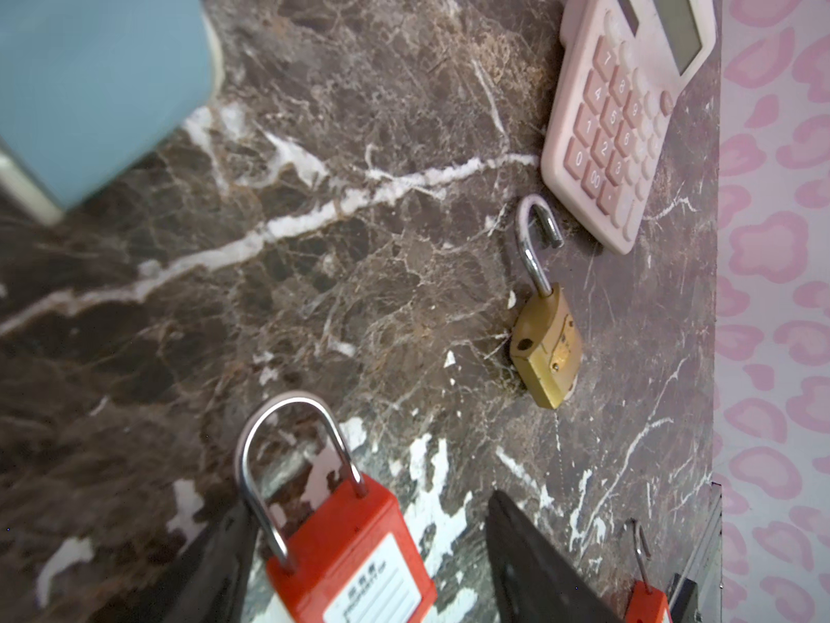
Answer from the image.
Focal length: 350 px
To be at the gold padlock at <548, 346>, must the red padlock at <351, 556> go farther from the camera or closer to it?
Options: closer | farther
farther
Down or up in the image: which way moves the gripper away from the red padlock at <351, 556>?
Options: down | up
up
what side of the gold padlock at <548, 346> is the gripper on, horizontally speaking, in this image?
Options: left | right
left
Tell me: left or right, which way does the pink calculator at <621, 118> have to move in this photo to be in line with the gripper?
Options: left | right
left
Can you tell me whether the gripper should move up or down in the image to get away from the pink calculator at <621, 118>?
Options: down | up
down
